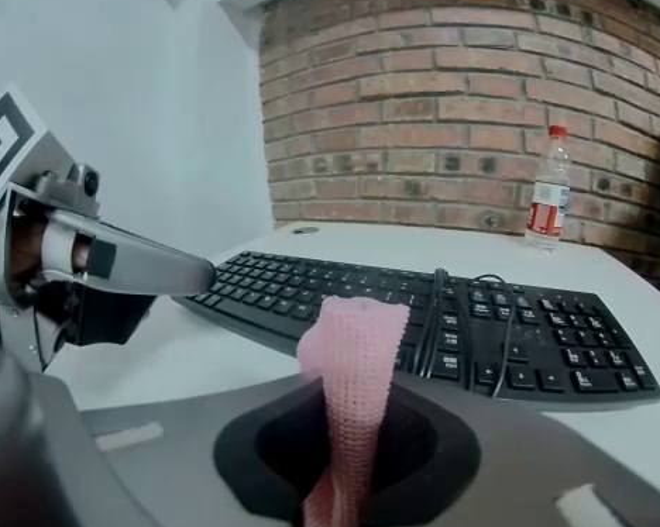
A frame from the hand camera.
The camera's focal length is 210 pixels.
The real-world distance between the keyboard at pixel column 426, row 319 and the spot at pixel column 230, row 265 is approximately 24.2 cm.
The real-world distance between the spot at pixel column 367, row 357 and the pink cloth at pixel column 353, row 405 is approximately 2.0 cm.
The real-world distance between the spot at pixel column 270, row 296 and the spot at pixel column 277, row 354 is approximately 5.6 cm.
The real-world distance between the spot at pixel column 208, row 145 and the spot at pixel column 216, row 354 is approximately 52.1 cm.
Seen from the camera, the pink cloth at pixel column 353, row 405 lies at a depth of 6.9 cm.
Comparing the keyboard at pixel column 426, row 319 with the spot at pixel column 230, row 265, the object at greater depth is the spot at pixel column 230, row 265.
